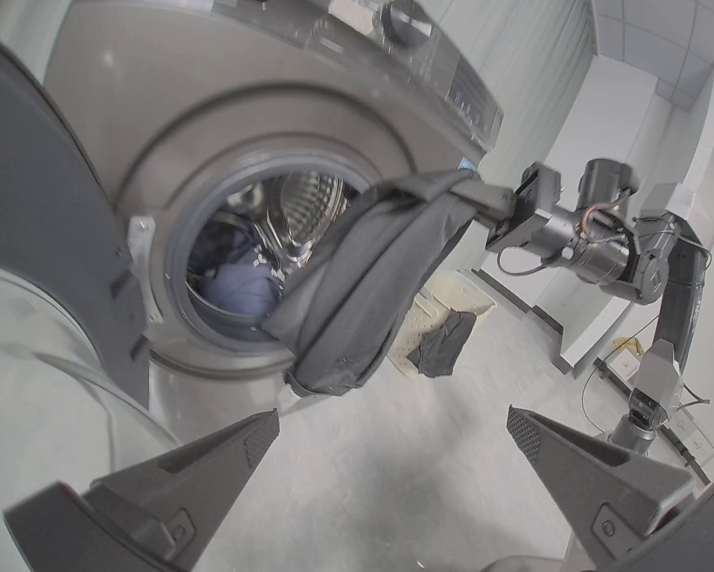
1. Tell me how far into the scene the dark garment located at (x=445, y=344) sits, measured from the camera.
Its depth is about 71cm.
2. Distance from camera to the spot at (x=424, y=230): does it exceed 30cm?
nope
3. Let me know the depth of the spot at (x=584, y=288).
I'd estimate 175cm.
